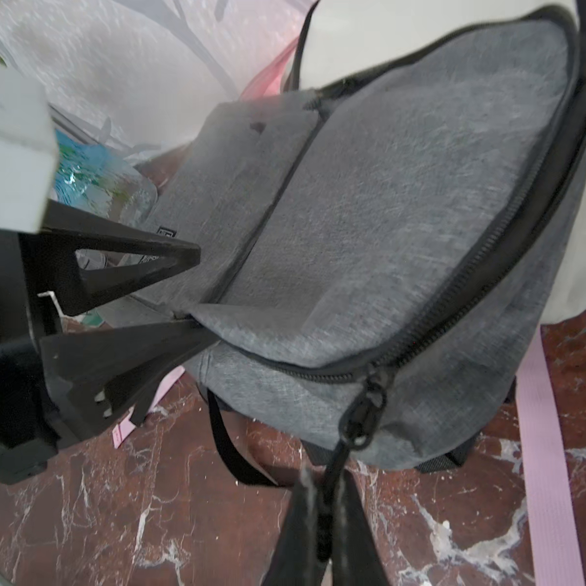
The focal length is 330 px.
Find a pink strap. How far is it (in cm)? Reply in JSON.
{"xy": [555, 552], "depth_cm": 20.8}
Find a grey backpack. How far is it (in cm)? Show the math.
Location: (373, 202)
Edges: (264, 422), (479, 25)
Apparent size = √((479 − 264)² + (422 − 25)²) = 451 px
Real size ≈ 24.3 cm
Distance = focal length × real size ÷ apparent size = 330 × 24.3 ÷ 451 = 17.8 cm
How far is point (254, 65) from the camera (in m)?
0.540
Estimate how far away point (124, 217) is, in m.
0.602
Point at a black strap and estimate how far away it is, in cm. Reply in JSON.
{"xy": [243, 470], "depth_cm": 33.8}
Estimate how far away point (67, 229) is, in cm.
14.8
